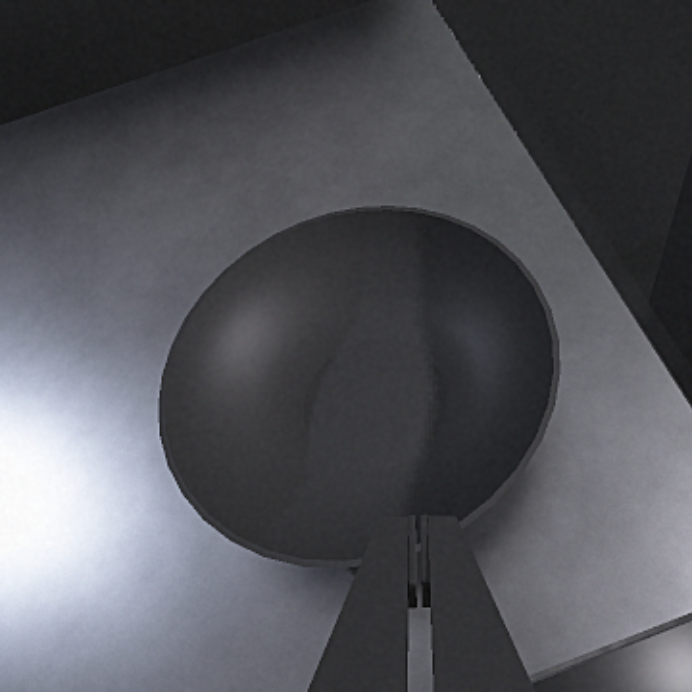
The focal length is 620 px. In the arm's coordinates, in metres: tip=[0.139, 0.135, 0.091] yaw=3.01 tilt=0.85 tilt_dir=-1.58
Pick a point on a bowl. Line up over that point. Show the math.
Bowl: pixel (358, 383)
Going straight down, the gripper lands at: (474, 625)
Error right in the picture ≈ -0.056 m
Error up in the picture ≈ 0.128 m
Picture right, in the arm's axes = (cos(yaw), sin(yaw)) = (cos(3.01), sin(3.01)) = (-0.991, 0.131)
Picture up, in the arm's axes = (-sin(yaw), cos(yaw)) = (-0.131, -0.991)
Move = error right * picture right + error up * picture up = -0.056 * (-0.991, 0.131) + 0.128 * (-0.131, -0.991) = (0.039, -0.134) m
Goal = tip + move = (0.139, 0.135) + (0.039, -0.134) = (0.178, 0.001) m
Length of the move = sqrt(0.039^2 + (-0.134)^2) = 0.140 m
Lined up before the move (within 0.02 m)? 0.140 >= 0.02, so no
